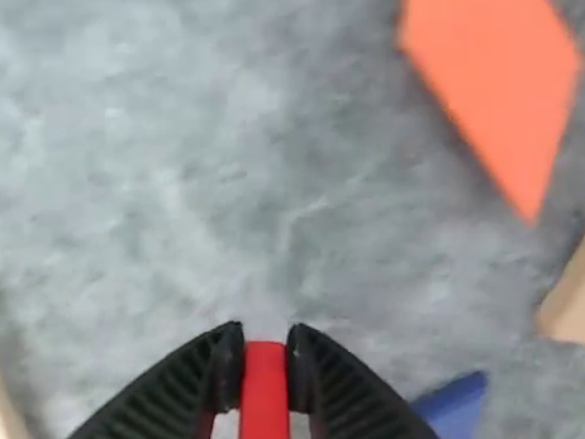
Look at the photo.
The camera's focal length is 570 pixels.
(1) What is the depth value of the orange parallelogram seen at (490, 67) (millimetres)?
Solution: ~116 millimetres
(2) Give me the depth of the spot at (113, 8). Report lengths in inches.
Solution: ~4.8 inches
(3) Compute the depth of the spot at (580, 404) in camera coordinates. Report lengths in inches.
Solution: ~6.2 inches
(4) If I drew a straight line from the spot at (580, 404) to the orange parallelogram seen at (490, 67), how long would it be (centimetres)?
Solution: ~10.0 centimetres
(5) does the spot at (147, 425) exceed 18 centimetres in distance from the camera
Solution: nope
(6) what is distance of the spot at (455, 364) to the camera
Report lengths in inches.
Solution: ~6.0 inches
